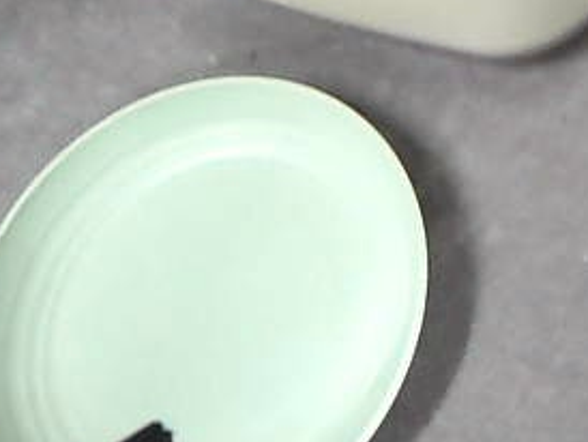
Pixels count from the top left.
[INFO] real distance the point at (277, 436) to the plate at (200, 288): 7.5cm
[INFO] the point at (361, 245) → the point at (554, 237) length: 7.7cm
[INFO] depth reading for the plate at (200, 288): 41.2cm
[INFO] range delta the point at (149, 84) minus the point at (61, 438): 7.3cm
